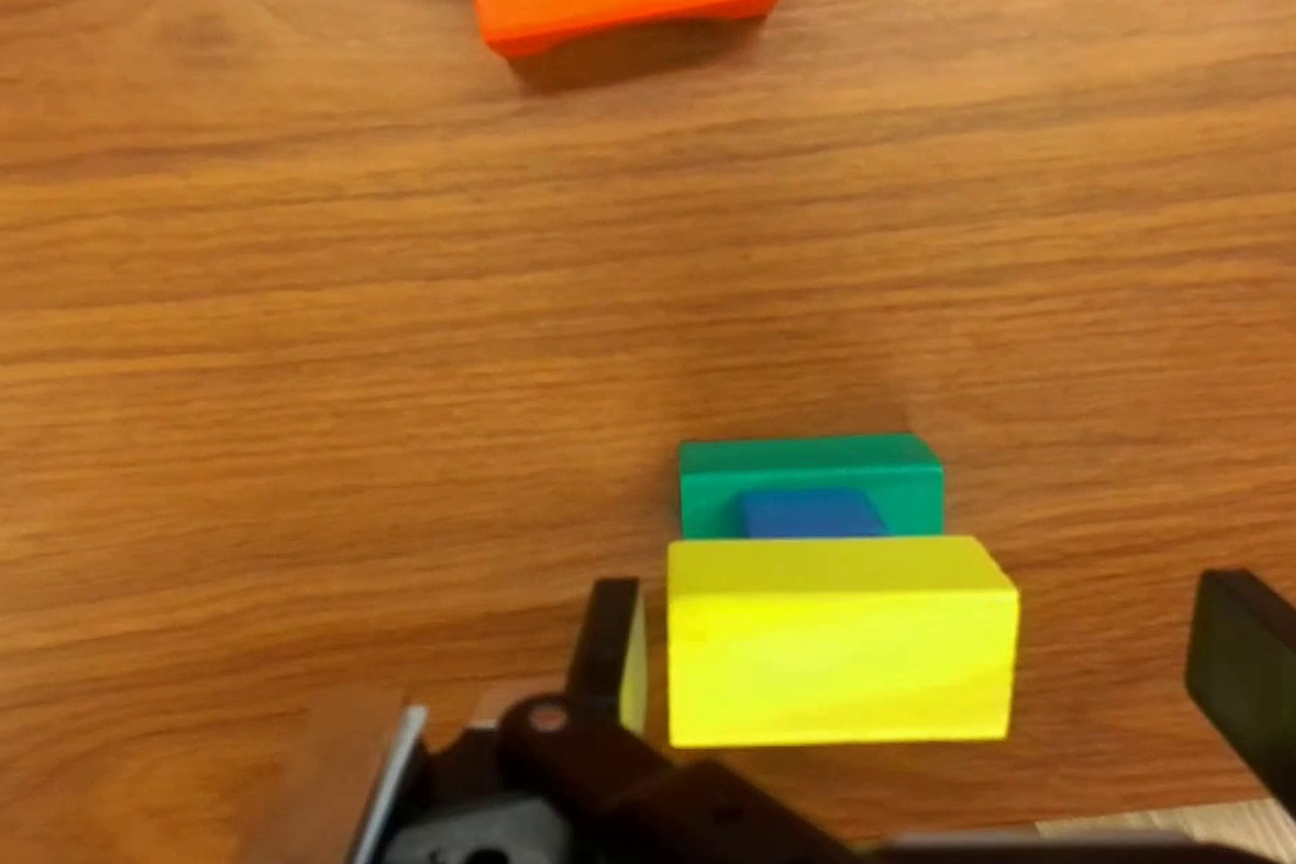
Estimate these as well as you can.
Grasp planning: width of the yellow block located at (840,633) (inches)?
about 1.5 in
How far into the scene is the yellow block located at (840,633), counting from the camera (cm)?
about 17.4 cm
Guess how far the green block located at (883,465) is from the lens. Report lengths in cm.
about 22.7 cm
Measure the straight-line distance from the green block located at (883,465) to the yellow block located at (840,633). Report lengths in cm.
about 6.3 cm
